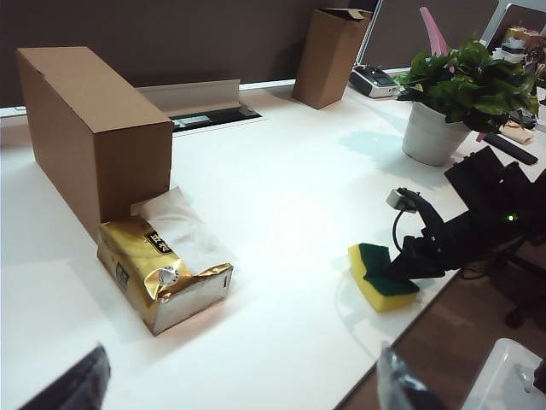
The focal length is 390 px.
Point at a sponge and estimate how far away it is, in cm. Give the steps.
Position in the image: (387, 294)
Opposite edges: (353, 245), (402, 306)
Size in the image = √((402 − 353)² + (306 − 245)²) = 78 px
True size ≈ 10.7 cm
Depth = focal length × true size ÷ size in the image = 390 × 10.7 ÷ 78 = 53.5 cm
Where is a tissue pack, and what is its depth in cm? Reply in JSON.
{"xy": [162, 289], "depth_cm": 40.4}
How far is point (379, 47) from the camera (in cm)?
142.2
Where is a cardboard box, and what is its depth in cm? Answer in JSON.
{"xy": [103, 140], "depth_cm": 40.4}
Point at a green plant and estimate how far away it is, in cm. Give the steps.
Position in the image: (474, 89)
Opposite edges: (413, 59), (519, 109)
Size in the image = √((519 − 413)² + (109 − 59)²) = 117 px
True size ≈ 25.1 cm
Depth = focal length × true size ÷ size in the image = 390 × 25.1 ÷ 117 = 83.7 cm
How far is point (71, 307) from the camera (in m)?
0.426
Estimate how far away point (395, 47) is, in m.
1.496
